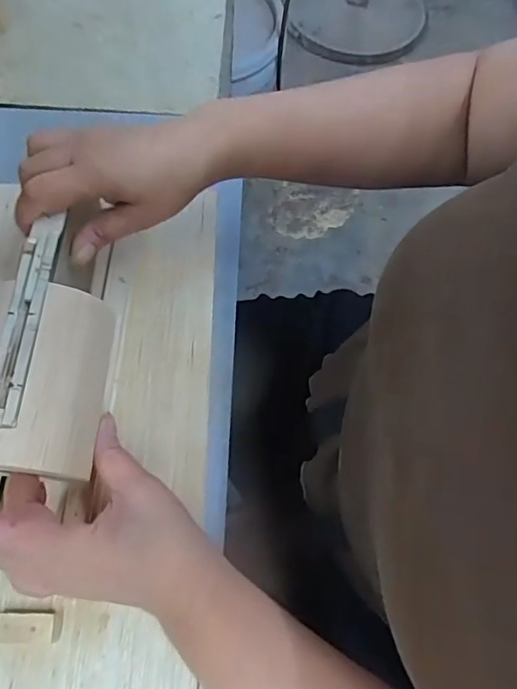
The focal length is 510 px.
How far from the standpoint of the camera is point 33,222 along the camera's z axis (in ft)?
0.935

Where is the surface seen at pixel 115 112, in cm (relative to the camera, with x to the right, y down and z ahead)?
(-13.7, -22.2, 46.1)

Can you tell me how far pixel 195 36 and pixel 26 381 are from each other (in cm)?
41.9

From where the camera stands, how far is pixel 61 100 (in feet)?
1.501

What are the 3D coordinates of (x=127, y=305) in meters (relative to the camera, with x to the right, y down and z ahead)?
(-0.094, -0.029, 0.354)

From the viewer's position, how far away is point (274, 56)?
0.938m

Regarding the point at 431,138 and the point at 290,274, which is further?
the point at 290,274

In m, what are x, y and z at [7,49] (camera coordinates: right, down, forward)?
(-0.252, -0.297, 0.473)

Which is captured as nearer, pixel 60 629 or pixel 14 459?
pixel 14 459

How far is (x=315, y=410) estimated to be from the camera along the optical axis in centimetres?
40.8

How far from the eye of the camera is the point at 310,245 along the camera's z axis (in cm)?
120.8

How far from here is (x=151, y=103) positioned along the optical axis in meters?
0.469

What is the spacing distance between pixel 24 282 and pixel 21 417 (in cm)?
7.5

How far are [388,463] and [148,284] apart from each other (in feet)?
0.686

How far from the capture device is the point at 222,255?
41.1 centimetres

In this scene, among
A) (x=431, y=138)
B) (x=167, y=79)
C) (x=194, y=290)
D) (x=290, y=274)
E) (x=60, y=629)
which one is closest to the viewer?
(x=60, y=629)

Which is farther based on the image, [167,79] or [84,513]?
[167,79]

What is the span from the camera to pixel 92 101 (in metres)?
0.462

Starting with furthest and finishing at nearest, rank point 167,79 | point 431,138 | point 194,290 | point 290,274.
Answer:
point 290,274
point 167,79
point 194,290
point 431,138

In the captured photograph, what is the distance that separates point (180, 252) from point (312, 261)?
0.859 meters

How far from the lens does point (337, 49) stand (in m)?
1.407

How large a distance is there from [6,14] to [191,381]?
0.436m

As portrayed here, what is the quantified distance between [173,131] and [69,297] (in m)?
0.117
